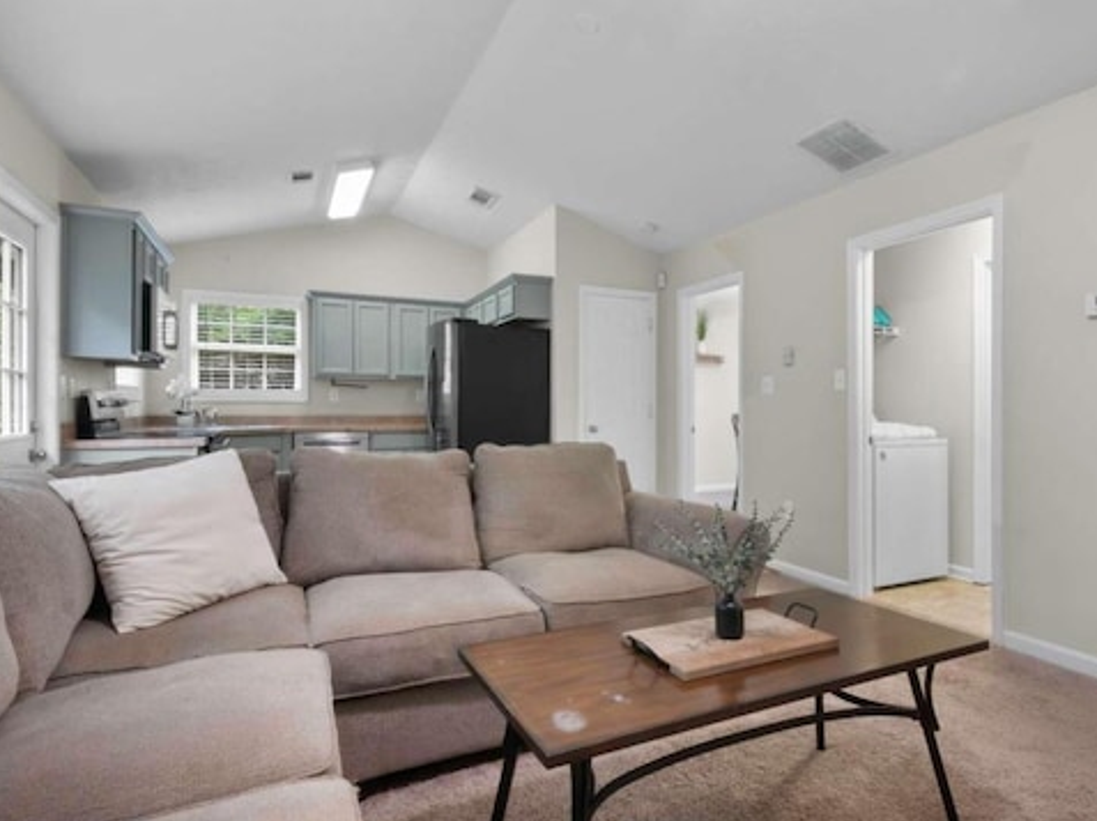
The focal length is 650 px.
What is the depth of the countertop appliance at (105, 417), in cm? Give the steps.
Opposite edges: (73, 404), (129, 404)
Actual span ~ 32.2 cm
Span in the image = 129 - 73 = 56 px
Depth = focal length * actual span / span in the image = 650 * 32.2 / 56 = 373.8 cm
